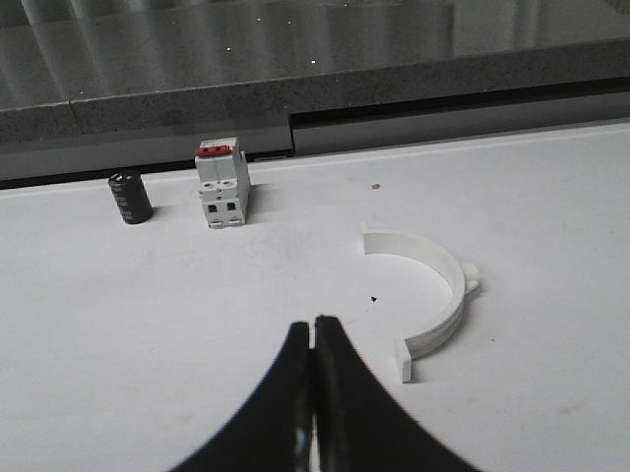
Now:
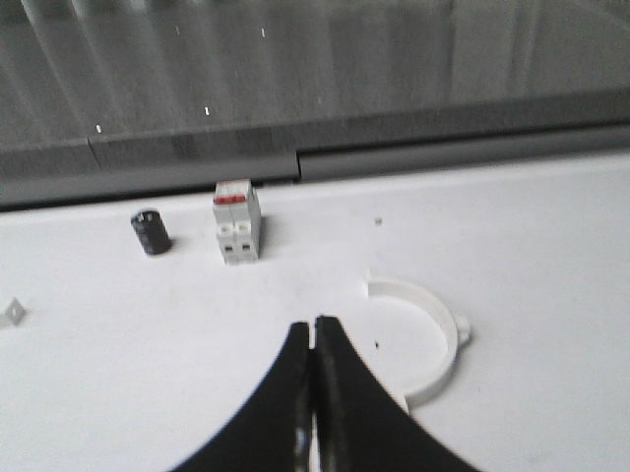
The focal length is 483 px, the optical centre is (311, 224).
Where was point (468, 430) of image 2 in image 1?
[479, 380]
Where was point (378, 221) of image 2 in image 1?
[375, 186]
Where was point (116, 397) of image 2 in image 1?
[77, 357]
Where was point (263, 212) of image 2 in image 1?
[253, 182]
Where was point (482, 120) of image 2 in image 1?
[486, 77]
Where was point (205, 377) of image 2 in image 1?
[179, 334]
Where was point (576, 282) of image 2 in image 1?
[597, 232]
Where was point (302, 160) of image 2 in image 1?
[295, 129]
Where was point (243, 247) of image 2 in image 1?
[228, 205]
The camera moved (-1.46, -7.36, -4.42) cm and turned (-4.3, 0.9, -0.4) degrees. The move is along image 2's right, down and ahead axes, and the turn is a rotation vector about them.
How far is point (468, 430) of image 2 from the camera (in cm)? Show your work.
In image 1: (479, 380)
Lens distortion: small
Corrected for the turn = (479, 380) rotated by (4.3, -0.9, 0.4) degrees = (466, 341)
Shift in y = 341 − 430 = -89 px
Pixels from centre = 341 − 224 = 117 px
Depth = (focal length × move down − pixels from centre × move ahead) ÷ shift = (483 × (-7.36) − 117 × (-4.42)) ÷ (-89) = (-3554.88 − (-517.14)) ÷ (-89) = -3037.74 ÷ (-89) = 34.1 cm
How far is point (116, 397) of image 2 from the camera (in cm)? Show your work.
In image 1: (77, 357)
Lens distortion: small
Corrected for the turn = (77, 357) rotated by (4.3, -0.9, 0.4) degrees = (71, 318)
Shift in y = 318 − 397 = -79 px
Pixels from centre = 318 − 224 = 94 px
Depth = (focal length × move down − pixels from centre × move ahead) ÷ shift = (483 × (-7.36) − 94 × (-4.42)) ÷ (-79) = (-3554.88 − (-415.48)) ÷ (-79) = -3139.4 ÷ (-79) = 39.7 cm
